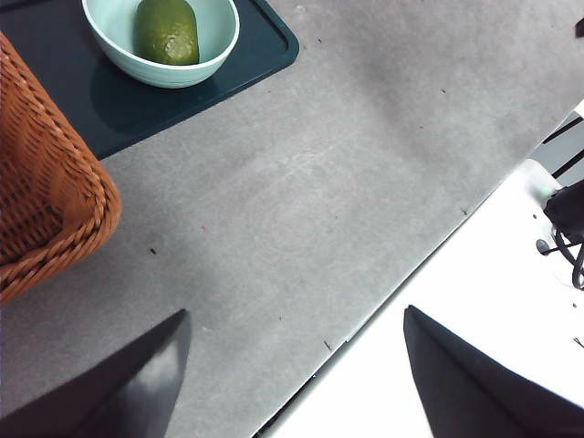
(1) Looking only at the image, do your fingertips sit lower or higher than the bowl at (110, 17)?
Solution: Lower.
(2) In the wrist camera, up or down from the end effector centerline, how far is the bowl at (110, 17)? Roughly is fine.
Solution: Up 11 cm.
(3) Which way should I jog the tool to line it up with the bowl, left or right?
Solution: Left.
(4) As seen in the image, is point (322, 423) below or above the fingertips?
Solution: Below.
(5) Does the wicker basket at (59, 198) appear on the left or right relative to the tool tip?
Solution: Left.
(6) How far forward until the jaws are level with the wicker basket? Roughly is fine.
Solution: 17 cm.
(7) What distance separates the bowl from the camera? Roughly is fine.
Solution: 35 cm.
